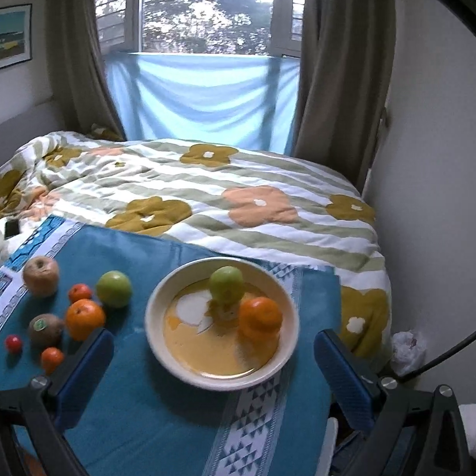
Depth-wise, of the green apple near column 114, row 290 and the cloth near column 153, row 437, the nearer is the cloth.
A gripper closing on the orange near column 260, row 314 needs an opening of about 2.2 in.
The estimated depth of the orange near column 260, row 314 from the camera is 11.1 in.
